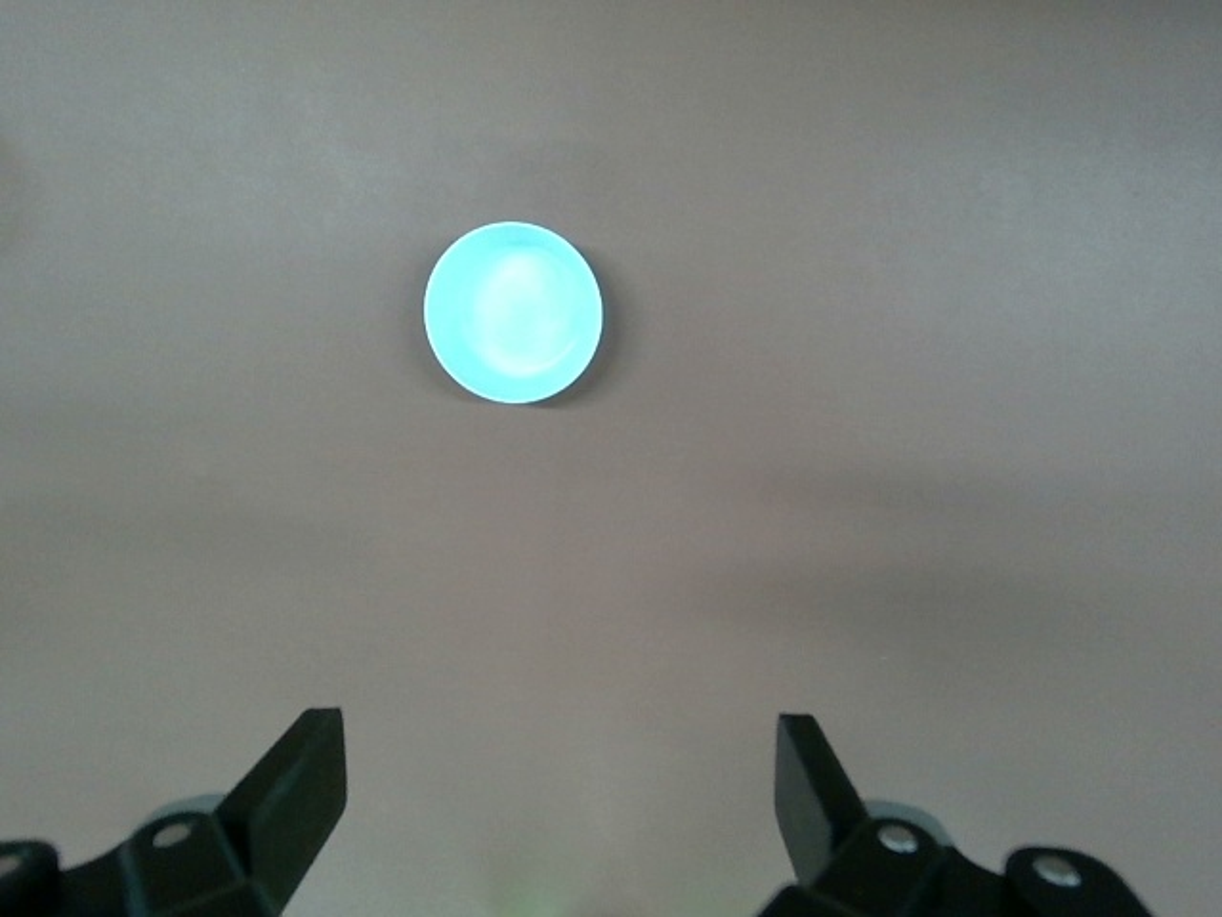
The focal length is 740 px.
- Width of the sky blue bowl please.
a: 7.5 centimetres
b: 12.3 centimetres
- b
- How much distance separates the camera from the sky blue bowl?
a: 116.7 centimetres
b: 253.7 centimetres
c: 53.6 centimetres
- c
